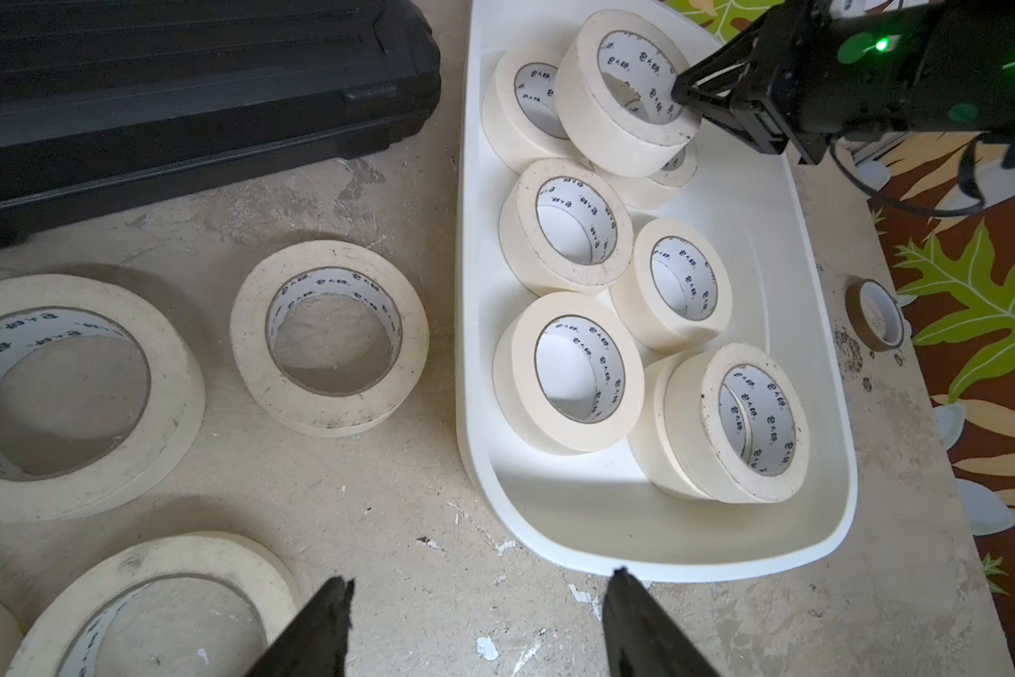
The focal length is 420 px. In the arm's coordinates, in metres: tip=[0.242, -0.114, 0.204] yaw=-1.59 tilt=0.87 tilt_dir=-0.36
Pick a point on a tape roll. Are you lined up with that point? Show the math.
Tape roll: at (60, 302)
Spot straight below the gripper: (373, 550)
Gap right in the picture: about -0.170 m
Gap up in the picture: about 0.115 m
Picture right, in the arm's axes = (cos(yaw), sin(yaw)) = (cos(-1.59), sin(-1.59)) = (-0.019, -1.000)
Picture up, in the arm's axes = (-sin(yaw), cos(yaw)) = (1.000, -0.019)
Move = gap right * picture right + gap up * picture up = -0.170 * (-0.019, -1.000) + 0.115 * (1.000, -0.019) = (0.118, 0.168) m
New position = tip + move = (0.242, -0.114) + (0.118, 0.168) = (0.360, 0.054) m
Length of the move = sqrt(0.118^2 + 0.168^2) = 0.205 m
Lined up (within 0.02 m)? 0.205 >= 0.02, so no
